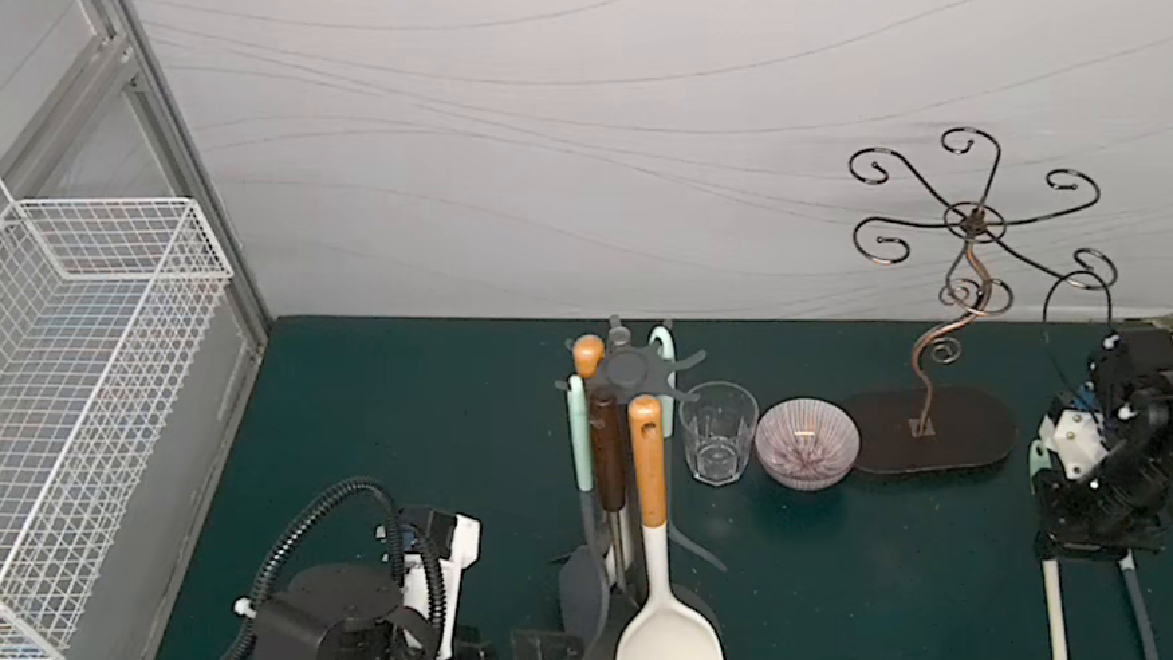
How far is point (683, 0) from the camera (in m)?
0.949
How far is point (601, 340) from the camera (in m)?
0.660
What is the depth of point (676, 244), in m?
1.142
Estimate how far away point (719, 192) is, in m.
1.128
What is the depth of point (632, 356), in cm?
66.0
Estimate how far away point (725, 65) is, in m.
0.992
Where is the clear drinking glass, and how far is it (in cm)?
(716, 416), 108.5 cm
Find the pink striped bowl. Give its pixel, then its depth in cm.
(807, 443), 110.1 cm
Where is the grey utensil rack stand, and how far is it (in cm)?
(633, 372), 64.8 cm
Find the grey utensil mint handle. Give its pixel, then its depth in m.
(583, 569), 0.885 m
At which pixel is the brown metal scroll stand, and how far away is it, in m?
(922, 428), 1.111 m
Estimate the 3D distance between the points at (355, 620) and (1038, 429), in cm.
62.4
